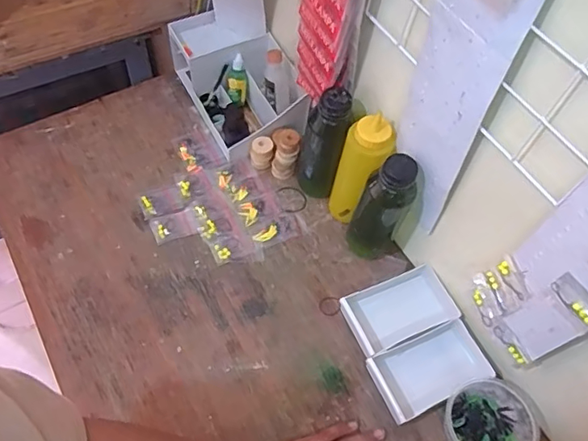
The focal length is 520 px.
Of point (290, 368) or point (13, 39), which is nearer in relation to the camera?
point (290, 368)

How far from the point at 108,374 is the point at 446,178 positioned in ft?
1.571

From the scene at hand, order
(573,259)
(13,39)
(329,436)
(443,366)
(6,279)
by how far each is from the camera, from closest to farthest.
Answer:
(573,259) → (329,436) → (443,366) → (13,39) → (6,279)

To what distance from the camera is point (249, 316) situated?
704 millimetres

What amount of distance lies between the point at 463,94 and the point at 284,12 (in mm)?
378

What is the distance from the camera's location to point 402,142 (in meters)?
0.634

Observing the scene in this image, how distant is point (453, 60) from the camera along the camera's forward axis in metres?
0.501

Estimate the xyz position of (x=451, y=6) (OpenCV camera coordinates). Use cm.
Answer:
(13.8, -19.0, 47.1)

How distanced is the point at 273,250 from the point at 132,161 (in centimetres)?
27.2

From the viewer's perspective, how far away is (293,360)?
0.680m

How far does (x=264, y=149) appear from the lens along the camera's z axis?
80.0cm

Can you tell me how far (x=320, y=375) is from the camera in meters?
0.671

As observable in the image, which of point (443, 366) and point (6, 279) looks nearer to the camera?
point (443, 366)

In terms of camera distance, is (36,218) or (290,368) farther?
(36,218)

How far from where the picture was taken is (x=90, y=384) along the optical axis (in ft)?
2.109

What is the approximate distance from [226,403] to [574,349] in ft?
1.293

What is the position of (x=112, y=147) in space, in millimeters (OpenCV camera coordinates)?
(-295, -119, 829)

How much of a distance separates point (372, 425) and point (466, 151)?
34.4 centimetres

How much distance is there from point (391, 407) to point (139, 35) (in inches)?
26.79

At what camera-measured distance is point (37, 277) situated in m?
0.709

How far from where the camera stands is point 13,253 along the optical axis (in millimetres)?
735

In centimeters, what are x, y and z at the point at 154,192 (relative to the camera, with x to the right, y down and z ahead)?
(-21.2, -4.2, 78.0)

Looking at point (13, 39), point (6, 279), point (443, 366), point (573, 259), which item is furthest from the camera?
point (6, 279)
